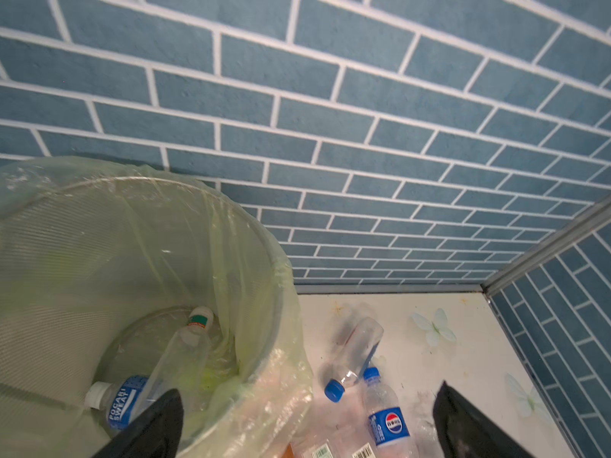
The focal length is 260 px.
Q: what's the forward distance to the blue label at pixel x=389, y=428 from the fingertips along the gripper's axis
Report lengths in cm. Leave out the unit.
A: 19.0
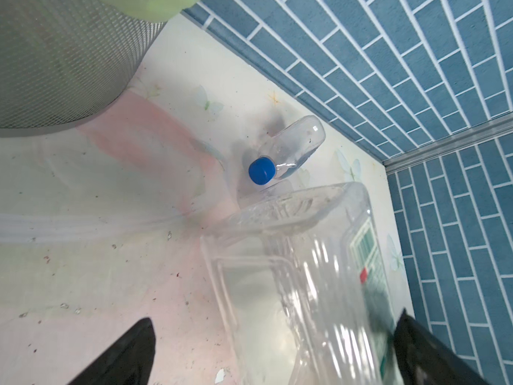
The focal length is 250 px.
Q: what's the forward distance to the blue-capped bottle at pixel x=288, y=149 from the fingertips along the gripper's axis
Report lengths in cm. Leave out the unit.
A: 26.0
